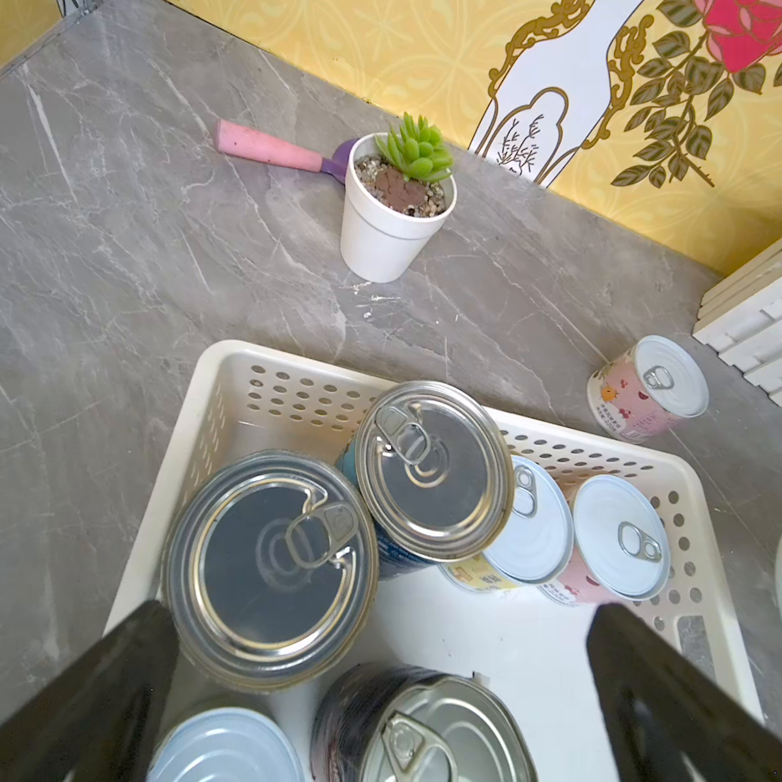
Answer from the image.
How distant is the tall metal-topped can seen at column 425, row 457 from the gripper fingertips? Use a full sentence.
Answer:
Measured at the fingertips, my distance to the tall metal-topped can seen at column 425, row 457 is 12.8 centimetres.
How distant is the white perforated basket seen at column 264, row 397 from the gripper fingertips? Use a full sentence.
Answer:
Measured at the fingertips, my distance to the white perforated basket seen at column 264, row 397 is 20.1 centimetres.
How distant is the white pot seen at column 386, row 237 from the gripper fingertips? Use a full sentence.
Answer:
Measured at the fingertips, my distance to the white pot seen at column 386, row 237 is 29.9 centimetres.
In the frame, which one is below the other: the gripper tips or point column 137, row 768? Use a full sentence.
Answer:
Point column 137, row 768 appears below the gripper tips in the frame.
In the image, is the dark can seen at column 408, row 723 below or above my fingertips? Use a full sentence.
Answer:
In the image, the dark can seen at column 408, row 723 is below the fingertips.
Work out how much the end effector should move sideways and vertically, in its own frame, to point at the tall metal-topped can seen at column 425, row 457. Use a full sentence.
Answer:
It's 2.6 centimetres right and 4.4 centimetres down in the gripper's frame.
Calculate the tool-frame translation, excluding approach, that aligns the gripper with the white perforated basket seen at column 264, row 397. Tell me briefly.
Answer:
You'd move 7.0 centimetres left and 4.8 centimetres down.
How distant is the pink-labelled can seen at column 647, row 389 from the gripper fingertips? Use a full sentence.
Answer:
Measured at the fingertips, my distance to the pink-labelled can seen at column 647, row 389 is 35.9 centimetres.
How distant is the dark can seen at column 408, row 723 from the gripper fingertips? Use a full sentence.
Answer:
Measured at the fingertips, my distance to the dark can seen at column 408, row 723 is 10.5 centimetres.
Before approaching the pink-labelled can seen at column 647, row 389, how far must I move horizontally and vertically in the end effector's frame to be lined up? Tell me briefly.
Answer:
It's 23.0 centimetres right and 8.5 centimetres down.
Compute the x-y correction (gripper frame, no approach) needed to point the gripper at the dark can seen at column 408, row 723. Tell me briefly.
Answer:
Go 1.3 centimetres right and 9.9 centimetres down.
